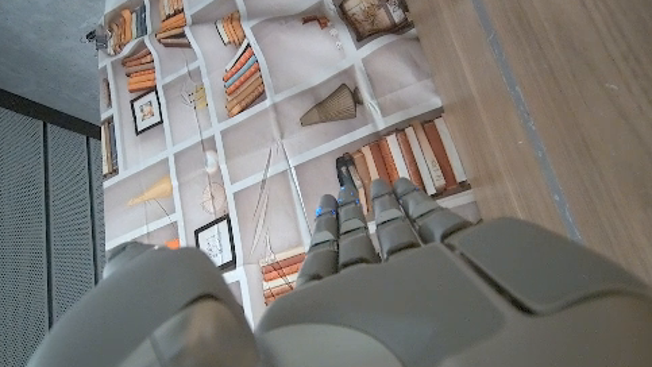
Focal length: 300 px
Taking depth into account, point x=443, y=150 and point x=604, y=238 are 0.346m apart.
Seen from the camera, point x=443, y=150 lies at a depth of 0.555m.
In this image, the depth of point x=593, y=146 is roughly 0.208m.
